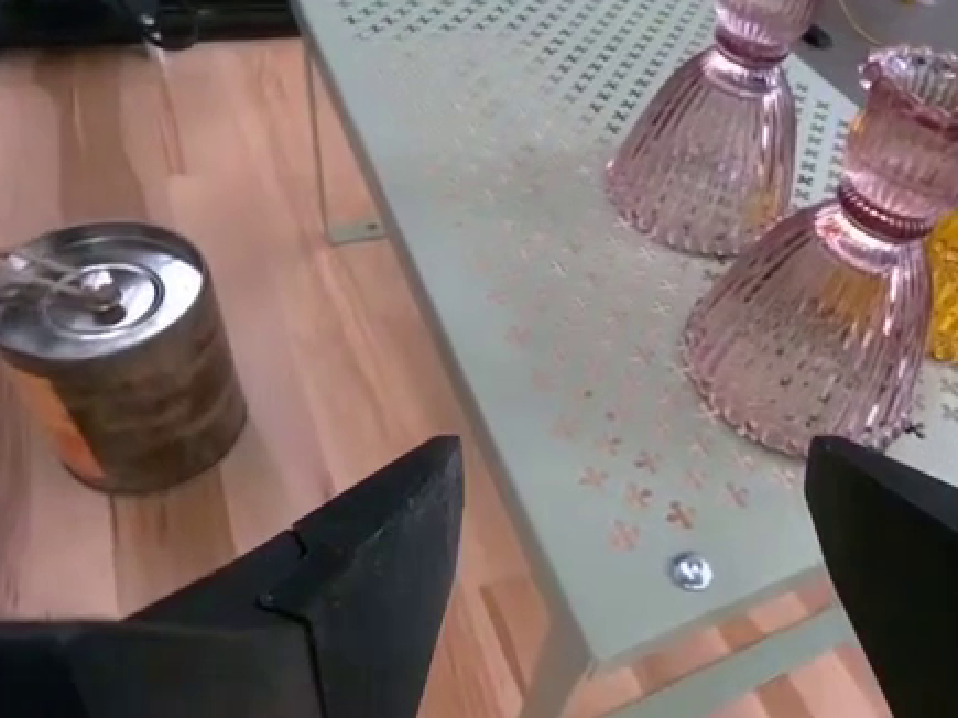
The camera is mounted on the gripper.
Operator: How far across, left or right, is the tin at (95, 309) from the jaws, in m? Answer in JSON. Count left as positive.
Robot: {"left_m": 0.188}
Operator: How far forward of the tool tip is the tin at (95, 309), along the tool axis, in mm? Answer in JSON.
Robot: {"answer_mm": 149}
